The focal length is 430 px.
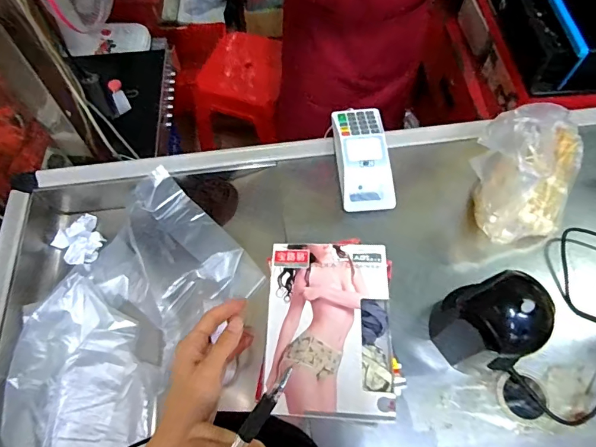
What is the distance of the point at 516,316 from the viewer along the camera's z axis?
47.4 centimetres

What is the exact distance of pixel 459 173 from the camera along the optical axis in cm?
73.6

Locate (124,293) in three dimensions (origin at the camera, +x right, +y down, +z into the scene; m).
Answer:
(-0.291, 0.115, 0.701)

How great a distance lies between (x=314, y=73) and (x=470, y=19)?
1.814 feet

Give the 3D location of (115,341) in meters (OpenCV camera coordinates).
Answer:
(-0.288, 0.184, 0.663)

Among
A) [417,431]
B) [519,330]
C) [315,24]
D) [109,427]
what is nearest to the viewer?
[519,330]

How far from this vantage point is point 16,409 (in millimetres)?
576

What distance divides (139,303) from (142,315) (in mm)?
20

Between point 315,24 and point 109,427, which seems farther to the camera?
point 315,24

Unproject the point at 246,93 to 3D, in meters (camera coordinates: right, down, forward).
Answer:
(-0.158, -0.394, 1.269)

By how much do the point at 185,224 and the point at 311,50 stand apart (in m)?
0.40

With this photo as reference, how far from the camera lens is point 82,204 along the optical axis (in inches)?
31.01

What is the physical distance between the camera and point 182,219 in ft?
2.30

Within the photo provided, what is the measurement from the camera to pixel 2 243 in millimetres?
636

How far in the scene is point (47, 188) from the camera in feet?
2.33

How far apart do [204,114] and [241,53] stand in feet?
0.73

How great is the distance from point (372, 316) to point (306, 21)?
0.57 m

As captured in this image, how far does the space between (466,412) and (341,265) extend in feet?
0.89

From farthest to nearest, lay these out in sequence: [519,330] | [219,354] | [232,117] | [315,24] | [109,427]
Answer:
1. [232,117]
2. [315,24]
3. [109,427]
4. [519,330]
5. [219,354]

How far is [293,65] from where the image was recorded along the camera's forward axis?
33.46 inches

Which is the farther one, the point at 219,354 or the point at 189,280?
the point at 189,280

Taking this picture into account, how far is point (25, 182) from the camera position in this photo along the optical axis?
0.69 metres
